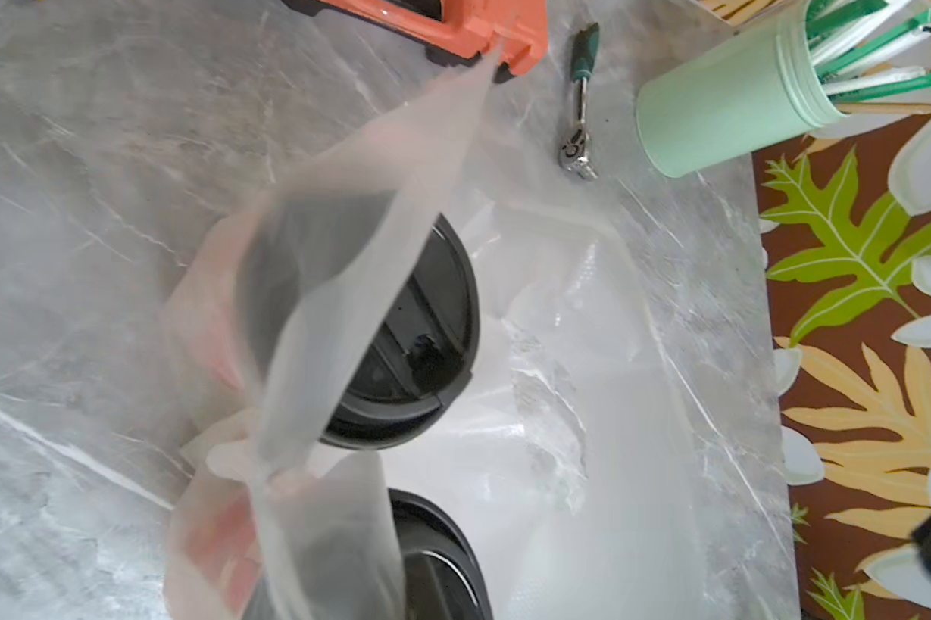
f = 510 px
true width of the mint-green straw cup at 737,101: 9.9 centimeters
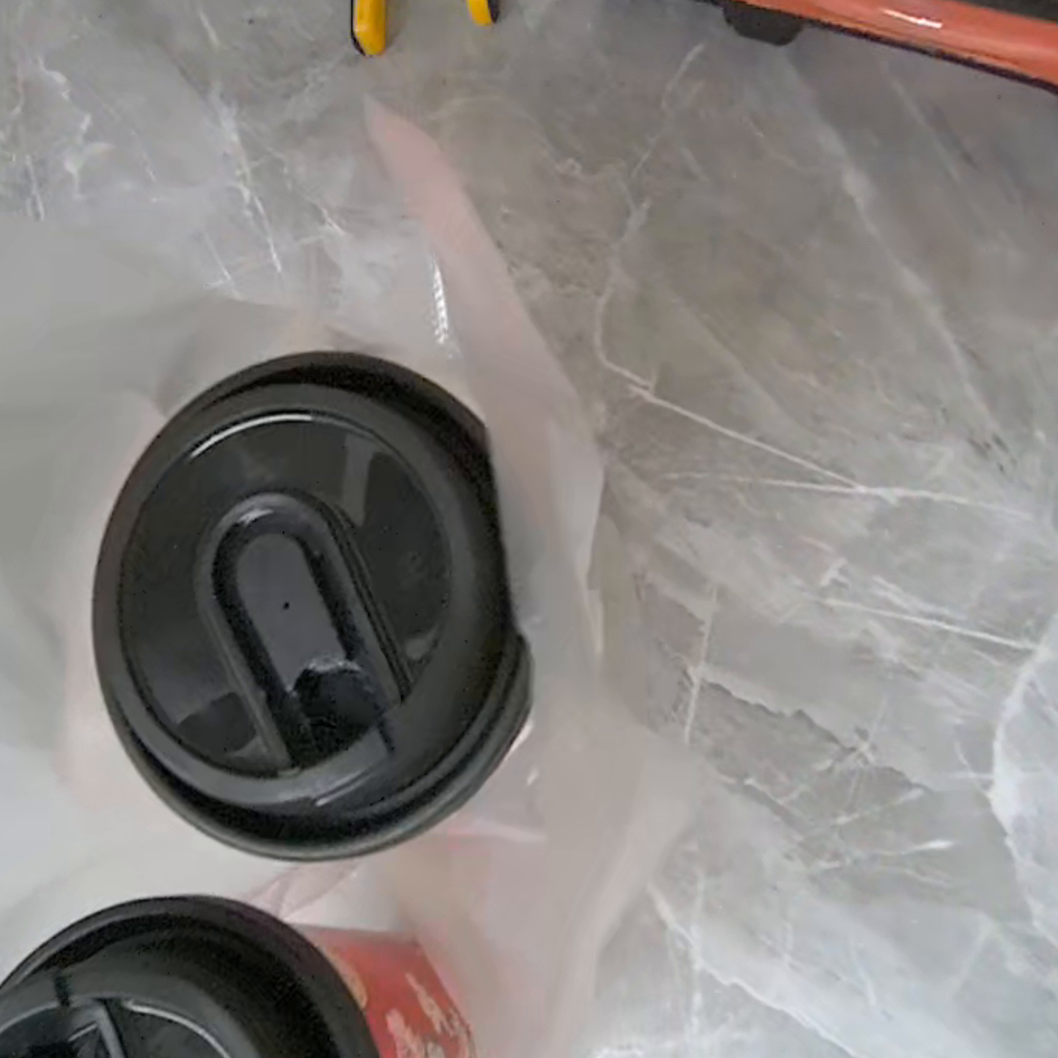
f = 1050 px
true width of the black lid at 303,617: 8.2 centimeters
